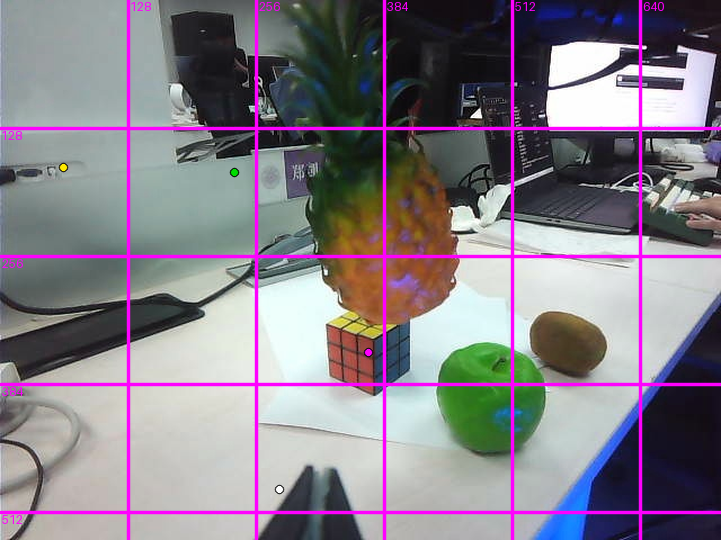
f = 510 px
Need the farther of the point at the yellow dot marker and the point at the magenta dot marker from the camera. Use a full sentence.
Of the point at the yellow dot marker and the point at the magenta dot marker, the one with the larger depth is the point at the yellow dot marker.

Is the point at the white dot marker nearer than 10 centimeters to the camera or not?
nope

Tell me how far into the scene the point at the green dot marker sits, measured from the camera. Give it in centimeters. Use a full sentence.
The point at the green dot marker appears at a camera distance of 77.6 centimeters.

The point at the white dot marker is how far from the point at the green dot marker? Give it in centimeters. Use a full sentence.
Measured in 3D, the distance from the point at the green dot marker to the point at the white dot marker is 53.6 centimeters.

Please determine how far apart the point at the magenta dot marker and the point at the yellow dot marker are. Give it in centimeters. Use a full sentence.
The distance of the point at the magenta dot marker from the point at the yellow dot marker is about 57.2 centimeters.

